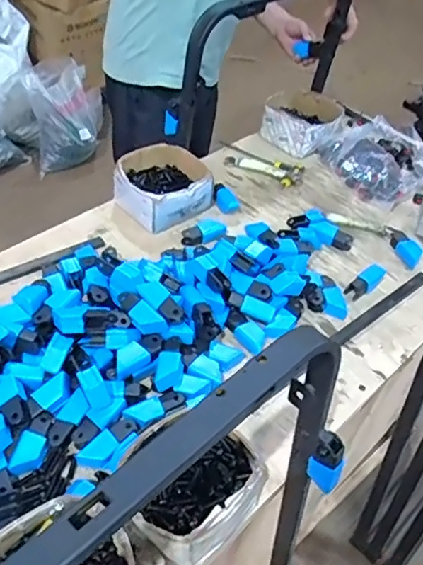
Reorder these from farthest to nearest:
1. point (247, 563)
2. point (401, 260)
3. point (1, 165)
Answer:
point (1, 165)
point (401, 260)
point (247, 563)

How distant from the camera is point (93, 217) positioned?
3.538 feet

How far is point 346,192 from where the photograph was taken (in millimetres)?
1202

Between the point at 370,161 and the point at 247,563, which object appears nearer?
the point at 247,563

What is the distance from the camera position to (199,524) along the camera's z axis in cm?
60.2

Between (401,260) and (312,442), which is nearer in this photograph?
(312,442)

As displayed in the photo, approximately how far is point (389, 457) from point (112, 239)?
2.382ft

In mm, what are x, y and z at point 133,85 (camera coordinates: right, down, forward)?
(-191, -479, 1398)

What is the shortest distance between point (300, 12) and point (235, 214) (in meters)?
0.716

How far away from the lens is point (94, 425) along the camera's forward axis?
2.392 feet

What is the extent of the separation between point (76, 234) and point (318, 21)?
92.7 centimetres

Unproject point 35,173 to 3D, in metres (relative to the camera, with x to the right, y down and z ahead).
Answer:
(-0.770, -0.477, 2.487)

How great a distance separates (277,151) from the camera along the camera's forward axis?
4.304 feet

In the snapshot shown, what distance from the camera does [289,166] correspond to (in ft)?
4.047

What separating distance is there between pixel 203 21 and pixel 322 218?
0.435 metres

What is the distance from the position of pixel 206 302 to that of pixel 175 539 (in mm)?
376

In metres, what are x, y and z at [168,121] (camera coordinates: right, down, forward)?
(-0.089, -0.335, 1.193)

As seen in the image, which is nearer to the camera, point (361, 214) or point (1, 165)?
point (361, 214)

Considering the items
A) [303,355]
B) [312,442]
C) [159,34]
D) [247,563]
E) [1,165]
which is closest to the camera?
[303,355]

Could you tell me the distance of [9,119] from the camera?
97.63 inches

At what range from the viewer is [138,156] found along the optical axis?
1123 mm

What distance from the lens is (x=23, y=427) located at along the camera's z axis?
28.14 inches

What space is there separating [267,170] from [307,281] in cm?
37.7
